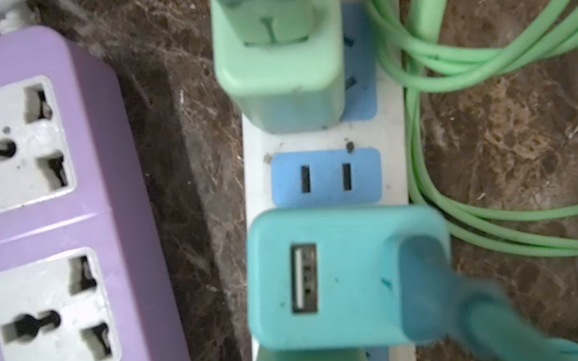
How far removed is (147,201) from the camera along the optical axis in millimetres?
152

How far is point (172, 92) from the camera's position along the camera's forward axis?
15.7 cm

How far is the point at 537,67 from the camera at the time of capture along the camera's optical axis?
0.499 feet

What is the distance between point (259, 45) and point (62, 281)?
9.2cm

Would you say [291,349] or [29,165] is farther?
[29,165]

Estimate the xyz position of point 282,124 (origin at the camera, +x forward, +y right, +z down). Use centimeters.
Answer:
(10.8, -0.1, -1.4)

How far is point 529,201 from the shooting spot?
0.491 feet

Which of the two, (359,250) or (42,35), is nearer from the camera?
(359,250)

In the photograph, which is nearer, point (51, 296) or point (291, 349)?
point (291, 349)

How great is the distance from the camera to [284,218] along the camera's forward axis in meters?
0.08

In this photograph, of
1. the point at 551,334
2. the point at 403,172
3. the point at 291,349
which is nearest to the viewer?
the point at 291,349

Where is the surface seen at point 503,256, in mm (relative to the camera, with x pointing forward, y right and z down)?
(149, 82, 27)

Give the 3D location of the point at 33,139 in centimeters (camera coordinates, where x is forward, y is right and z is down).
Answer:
(12.7, -7.5, -1.1)

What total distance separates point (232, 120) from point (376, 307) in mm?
98

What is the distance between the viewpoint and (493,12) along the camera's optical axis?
154mm

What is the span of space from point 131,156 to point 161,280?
0.139ft

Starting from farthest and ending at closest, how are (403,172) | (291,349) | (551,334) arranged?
(551,334)
(403,172)
(291,349)

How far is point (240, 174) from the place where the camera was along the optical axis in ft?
0.51

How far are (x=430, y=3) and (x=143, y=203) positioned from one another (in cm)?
11.0

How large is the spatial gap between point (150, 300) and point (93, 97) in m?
0.06

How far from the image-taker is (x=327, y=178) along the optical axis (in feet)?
0.40

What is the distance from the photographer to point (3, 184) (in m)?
0.13

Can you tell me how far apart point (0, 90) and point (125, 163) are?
3.9 centimetres
